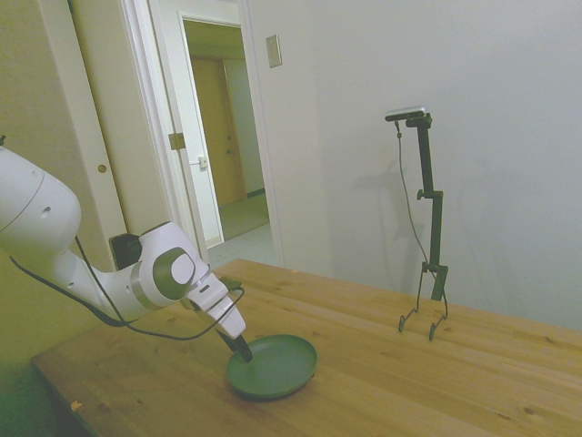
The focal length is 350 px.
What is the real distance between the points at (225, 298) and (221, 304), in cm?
1.5
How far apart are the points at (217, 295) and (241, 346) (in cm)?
14.8
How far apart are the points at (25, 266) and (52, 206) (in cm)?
12.4
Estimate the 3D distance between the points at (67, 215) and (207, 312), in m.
0.31
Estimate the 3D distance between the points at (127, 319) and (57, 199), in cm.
27.1
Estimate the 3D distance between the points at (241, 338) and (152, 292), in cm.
23.9
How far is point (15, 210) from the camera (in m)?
0.42
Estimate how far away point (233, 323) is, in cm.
68.5
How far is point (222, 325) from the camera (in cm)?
67.6
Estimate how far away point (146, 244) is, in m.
0.66
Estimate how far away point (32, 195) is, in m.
0.43
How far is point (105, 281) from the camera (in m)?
0.63
